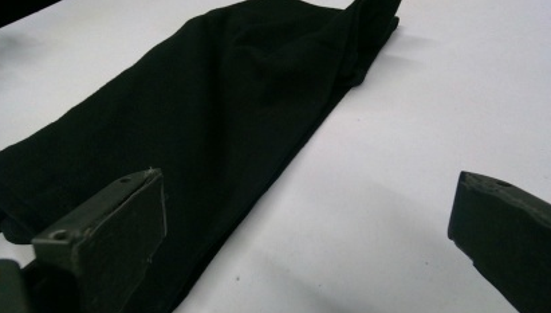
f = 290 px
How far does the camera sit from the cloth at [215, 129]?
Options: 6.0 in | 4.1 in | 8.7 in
8.7 in

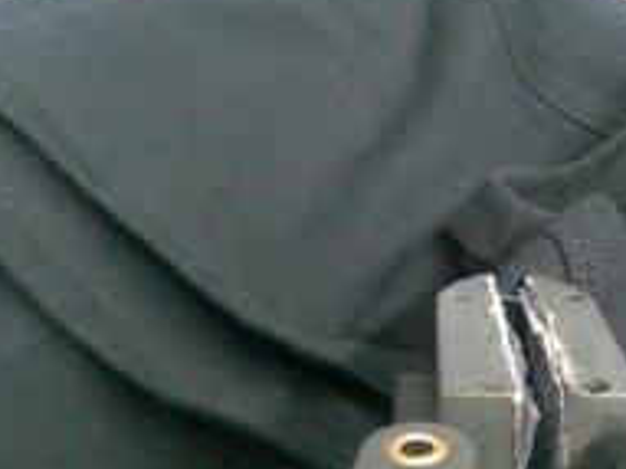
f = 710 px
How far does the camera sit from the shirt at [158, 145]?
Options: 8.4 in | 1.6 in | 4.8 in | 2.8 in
8.4 in

